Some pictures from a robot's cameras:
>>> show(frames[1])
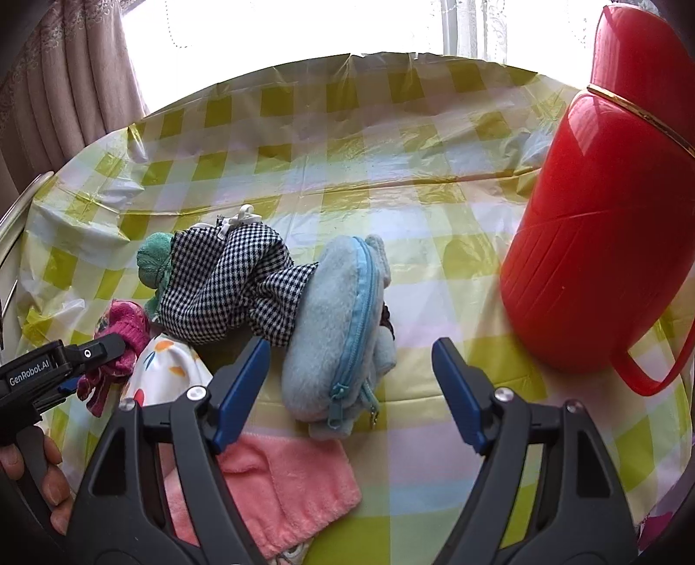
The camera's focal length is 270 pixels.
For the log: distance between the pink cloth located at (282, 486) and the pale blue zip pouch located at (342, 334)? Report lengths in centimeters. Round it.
~9cm
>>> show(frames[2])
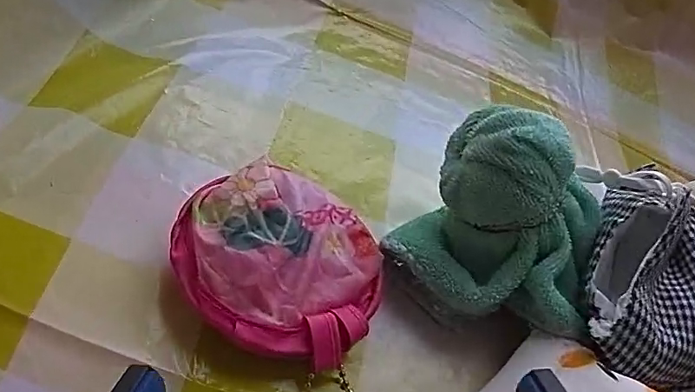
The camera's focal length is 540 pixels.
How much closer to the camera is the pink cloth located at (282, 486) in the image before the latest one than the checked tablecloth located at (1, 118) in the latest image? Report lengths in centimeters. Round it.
9cm
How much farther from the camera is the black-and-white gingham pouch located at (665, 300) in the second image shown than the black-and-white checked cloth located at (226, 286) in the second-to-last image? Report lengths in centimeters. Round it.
3cm
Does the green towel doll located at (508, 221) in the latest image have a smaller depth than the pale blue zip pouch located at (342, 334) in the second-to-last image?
no
